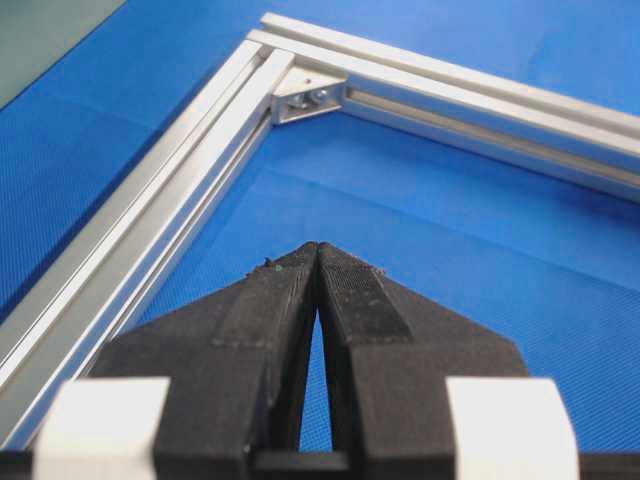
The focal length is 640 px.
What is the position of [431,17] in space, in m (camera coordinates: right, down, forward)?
(0.080, -0.142, 0.413)

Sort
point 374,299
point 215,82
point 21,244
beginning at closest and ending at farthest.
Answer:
point 374,299, point 21,244, point 215,82

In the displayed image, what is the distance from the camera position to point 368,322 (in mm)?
89

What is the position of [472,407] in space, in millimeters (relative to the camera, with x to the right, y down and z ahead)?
(17, 18, 68)

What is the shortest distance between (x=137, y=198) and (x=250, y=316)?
0.597ft

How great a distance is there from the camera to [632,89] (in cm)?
37.1

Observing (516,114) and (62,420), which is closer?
(62,420)

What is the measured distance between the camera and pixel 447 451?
6.3 cm

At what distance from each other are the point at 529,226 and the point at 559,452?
0.807ft

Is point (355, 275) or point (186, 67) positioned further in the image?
point (186, 67)

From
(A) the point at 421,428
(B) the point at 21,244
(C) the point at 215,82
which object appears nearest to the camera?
(A) the point at 421,428

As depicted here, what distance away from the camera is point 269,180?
0.308 m

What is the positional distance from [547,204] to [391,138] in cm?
8.4

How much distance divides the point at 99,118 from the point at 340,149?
0.127 metres

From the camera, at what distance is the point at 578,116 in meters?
0.294

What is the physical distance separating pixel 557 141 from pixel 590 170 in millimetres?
23

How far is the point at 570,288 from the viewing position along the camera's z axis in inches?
10.73

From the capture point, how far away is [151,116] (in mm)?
336

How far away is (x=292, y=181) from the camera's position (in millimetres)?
308

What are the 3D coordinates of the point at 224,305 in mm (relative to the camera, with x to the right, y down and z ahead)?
(-13, 11, 98)

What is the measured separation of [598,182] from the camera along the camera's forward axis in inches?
11.98

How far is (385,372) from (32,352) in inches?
6.89

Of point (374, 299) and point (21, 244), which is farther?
point (21, 244)
